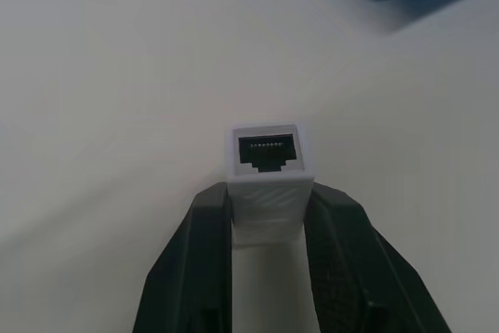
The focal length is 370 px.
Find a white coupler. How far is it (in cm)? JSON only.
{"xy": [268, 177], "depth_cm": 8.4}
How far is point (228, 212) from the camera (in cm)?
8.4
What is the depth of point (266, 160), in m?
0.087
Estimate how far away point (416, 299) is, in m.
0.061
